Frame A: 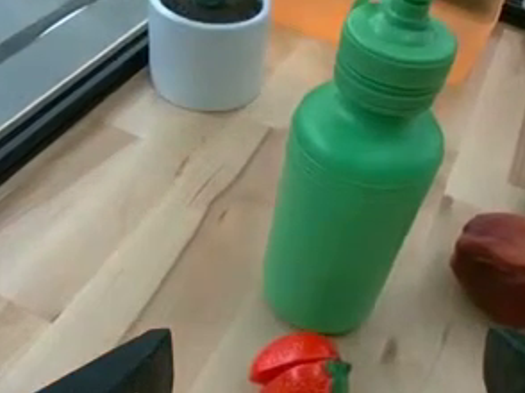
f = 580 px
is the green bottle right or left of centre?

right

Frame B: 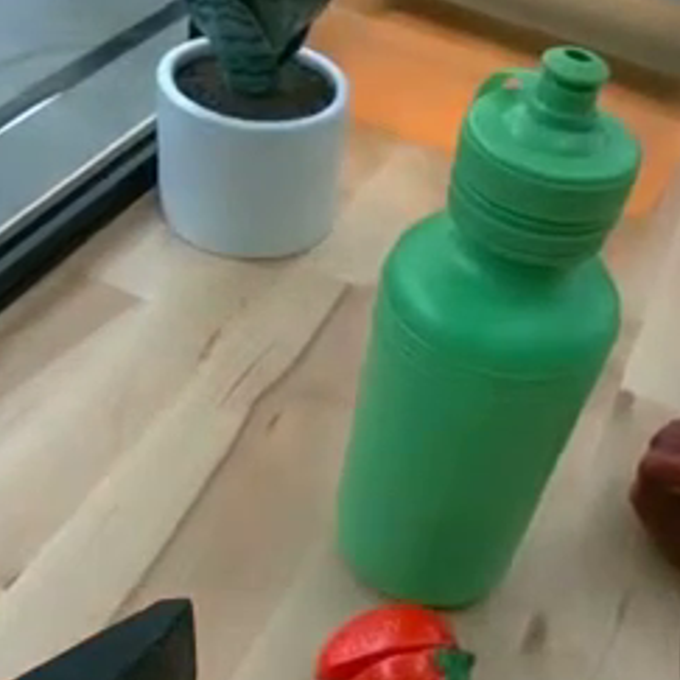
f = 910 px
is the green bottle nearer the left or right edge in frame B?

right

